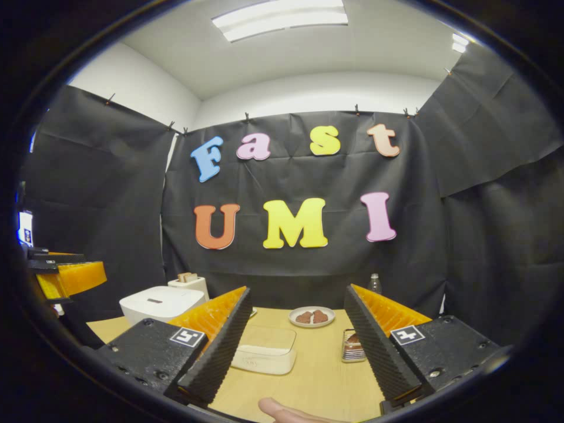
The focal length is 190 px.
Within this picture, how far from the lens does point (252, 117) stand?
1325mm

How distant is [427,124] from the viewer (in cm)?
90.2

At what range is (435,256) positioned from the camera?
2.591 ft

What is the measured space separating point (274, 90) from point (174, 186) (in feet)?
5.419

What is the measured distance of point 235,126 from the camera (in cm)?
126.9

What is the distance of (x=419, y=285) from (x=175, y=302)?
1163mm

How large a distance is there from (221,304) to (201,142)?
142.9cm

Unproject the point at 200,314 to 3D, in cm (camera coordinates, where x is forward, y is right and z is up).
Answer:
(10.0, -5.6, -7.7)

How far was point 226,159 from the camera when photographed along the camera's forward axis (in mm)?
1208

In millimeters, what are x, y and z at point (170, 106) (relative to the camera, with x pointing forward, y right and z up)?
(1584, -1335, 1381)

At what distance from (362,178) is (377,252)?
49.4 centimetres

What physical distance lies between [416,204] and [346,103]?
128.2cm

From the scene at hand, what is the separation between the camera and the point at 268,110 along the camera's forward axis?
5.423 ft

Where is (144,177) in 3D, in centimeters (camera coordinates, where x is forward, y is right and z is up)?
(103.8, -95.6, 26.7)

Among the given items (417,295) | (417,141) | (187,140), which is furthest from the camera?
(187,140)

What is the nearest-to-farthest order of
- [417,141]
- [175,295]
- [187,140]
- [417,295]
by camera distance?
[175,295] → [417,295] → [417,141] → [187,140]

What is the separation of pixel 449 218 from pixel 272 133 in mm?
1324

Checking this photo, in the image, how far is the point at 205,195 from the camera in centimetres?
113.7

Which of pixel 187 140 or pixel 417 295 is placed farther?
pixel 187 140

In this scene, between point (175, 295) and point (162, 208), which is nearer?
point (175, 295)

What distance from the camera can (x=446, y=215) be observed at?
2.634 ft

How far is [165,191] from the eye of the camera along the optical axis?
3.593 ft

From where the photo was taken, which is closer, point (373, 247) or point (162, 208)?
point (373, 247)
